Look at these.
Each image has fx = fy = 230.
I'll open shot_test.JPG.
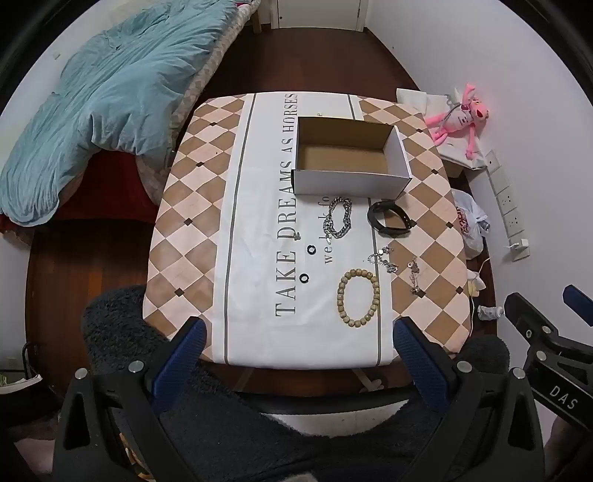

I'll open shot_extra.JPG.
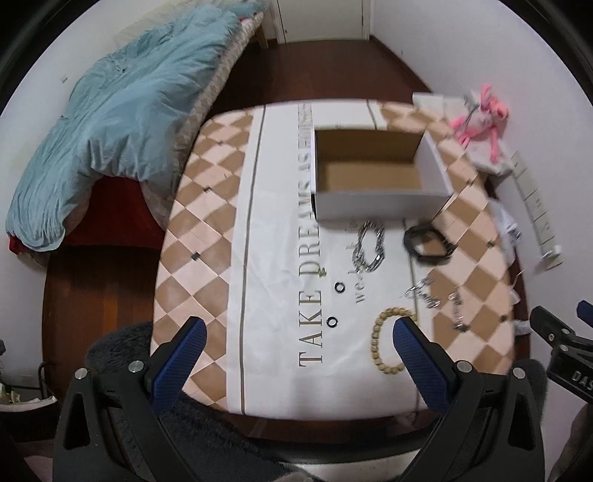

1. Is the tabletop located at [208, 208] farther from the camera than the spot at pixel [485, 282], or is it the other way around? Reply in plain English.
That would be the tabletop located at [208, 208].
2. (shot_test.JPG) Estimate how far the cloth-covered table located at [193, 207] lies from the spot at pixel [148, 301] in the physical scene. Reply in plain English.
Just about 18.0 centimeters.
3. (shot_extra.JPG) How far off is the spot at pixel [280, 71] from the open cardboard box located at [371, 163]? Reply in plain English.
About 151.9 centimeters apart.
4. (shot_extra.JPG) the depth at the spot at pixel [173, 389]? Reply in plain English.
Estimated at 6.8 centimeters.
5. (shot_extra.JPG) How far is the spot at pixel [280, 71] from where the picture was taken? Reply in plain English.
I'd estimate 127.3 centimeters.
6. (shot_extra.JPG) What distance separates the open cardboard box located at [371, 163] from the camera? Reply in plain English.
It's about 33.9 centimeters away.
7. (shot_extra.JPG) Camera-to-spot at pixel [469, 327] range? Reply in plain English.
The camera is 23.6 centimeters from the spot at pixel [469, 327].
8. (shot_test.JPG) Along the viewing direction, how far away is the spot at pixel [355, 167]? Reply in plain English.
Estimated at 38.1 centimeters.
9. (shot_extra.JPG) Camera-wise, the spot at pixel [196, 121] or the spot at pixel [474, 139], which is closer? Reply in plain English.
Pretty sure it's the spot at pixel [196, 121].
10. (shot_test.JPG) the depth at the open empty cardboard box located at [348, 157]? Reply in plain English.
Looks like 38.7 centimeters.
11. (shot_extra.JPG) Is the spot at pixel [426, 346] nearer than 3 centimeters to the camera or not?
nope
